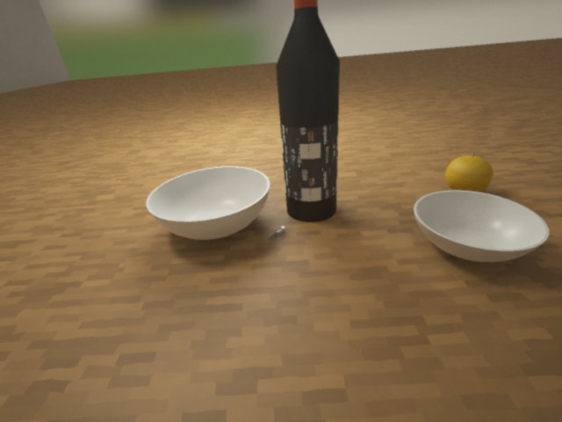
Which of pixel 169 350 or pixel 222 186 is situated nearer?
pixel 169 350

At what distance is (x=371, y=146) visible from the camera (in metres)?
0.784

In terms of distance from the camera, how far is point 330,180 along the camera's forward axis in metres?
0.455

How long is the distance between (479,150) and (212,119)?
38.05 inches

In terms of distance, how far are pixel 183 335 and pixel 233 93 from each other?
69.94 inches

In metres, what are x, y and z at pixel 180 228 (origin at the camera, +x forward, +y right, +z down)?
(0.398, -0.137, 0.023)

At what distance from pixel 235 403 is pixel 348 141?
73.1 centimetres

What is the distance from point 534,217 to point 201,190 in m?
0.506

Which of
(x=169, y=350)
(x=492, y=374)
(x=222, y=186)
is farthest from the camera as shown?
(x=222, y=186)

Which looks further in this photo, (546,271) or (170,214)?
(170,214)

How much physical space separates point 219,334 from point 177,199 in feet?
0.940

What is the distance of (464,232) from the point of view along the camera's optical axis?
0.420 m

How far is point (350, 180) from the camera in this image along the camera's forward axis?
60.9cm

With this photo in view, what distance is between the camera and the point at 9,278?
41.6 cm

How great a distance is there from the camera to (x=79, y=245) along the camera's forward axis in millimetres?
474

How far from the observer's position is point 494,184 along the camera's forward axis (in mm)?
548

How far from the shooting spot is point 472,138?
777mm

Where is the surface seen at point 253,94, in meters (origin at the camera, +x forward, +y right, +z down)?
(1.748, -0.166, -0.696)

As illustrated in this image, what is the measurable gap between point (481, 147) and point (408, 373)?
0.666m

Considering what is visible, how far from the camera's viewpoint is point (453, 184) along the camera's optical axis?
510 mm

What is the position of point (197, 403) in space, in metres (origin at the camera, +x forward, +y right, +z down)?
(0.249, -0.072, 0.164)

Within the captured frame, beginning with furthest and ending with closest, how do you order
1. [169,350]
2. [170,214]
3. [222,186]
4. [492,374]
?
[222,186]
[170,214]
[169,350]
[492,374]
